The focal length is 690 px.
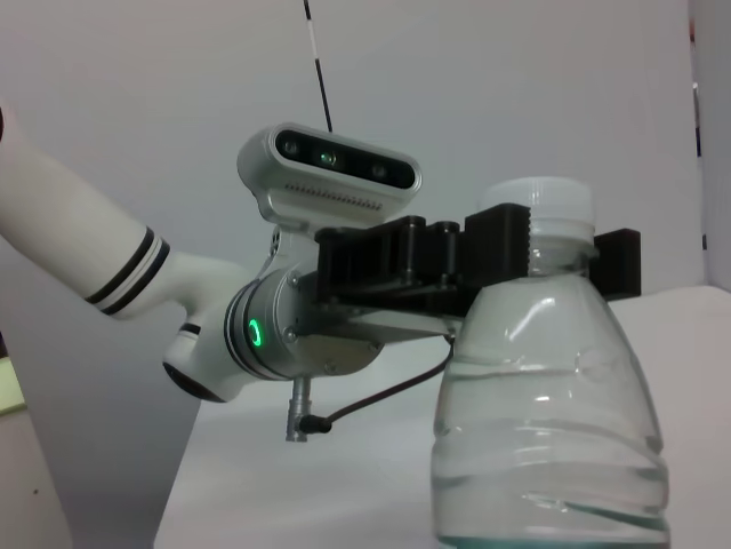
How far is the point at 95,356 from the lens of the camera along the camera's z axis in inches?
31.32

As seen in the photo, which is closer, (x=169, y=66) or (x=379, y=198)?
(x=379, y=198)

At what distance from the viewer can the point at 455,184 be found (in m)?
0.773

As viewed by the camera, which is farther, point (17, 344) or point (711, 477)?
point (17, 344)

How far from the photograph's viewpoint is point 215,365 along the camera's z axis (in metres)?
0.427

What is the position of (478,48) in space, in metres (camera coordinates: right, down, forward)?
(0.111, -0.240, 0.735)

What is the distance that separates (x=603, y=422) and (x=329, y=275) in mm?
102

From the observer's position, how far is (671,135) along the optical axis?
77.1cm

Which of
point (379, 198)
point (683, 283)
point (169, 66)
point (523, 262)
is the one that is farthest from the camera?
point (683, 283)

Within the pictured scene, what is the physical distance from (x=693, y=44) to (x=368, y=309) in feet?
2.196

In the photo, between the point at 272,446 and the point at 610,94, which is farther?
the point at 610,94

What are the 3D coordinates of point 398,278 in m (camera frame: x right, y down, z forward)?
(0.007, 0.001, 0.195)

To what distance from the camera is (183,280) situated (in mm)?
449

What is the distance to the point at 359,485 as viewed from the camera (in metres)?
0.528

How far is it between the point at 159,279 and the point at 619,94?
1.802 feet

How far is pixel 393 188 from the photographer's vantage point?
0.383 m

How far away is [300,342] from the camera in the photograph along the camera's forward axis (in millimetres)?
319

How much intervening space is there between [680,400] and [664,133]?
1.097 feet

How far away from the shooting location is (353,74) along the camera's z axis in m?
0.734

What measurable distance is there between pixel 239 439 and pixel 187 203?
27.2 centimetres

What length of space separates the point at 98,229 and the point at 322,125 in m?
0.369

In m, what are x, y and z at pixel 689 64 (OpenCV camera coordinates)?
(0.340, -0.228, 0.752)

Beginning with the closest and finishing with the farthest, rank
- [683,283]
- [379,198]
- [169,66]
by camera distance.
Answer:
[379,198] → [169,66] → [683,283]
